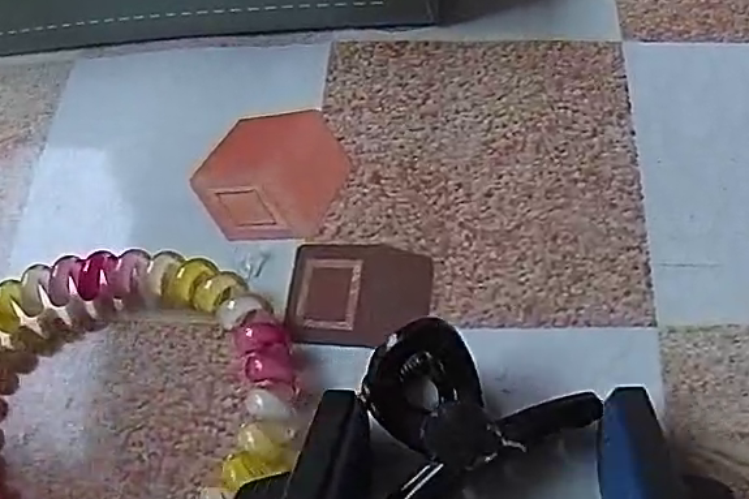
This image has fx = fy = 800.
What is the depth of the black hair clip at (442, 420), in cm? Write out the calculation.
Real size: about 2.4 cm
Endpoints: (389, 338), (476, 472)
Size in the image = sqrt((476 - 389)^2 + (472 - 338)^2) = 160 px
Depth = focal length * real size / size in the image = 800 * 2.4 / 160 = 12.0 cm
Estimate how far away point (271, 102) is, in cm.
16.4
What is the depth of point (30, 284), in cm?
13.7
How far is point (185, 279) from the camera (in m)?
0.138
